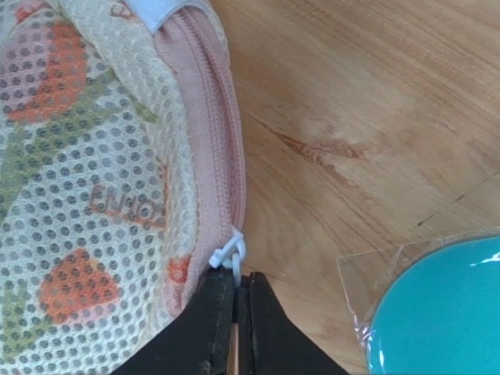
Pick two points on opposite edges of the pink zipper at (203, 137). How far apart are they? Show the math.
Actual size ≈ 6.0 cm
Opposite edges: (189, 6), (216, 249)
Size in the image = √((216 − 189)² + (249 − 6)²) = 244 px
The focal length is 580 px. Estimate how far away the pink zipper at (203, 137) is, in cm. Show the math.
Distance = focal length × actual size ÷ size in the image = 580 × 6.0 ÷ 244 = 14.3 cm
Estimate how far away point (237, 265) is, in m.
0.14
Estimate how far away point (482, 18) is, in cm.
14.1
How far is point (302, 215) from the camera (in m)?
0.17
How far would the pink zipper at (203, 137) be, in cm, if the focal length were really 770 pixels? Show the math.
Distance = focal length × actual size ÷ size in the image = 770 × 6.0 ÷ 244 = 18.9 cm
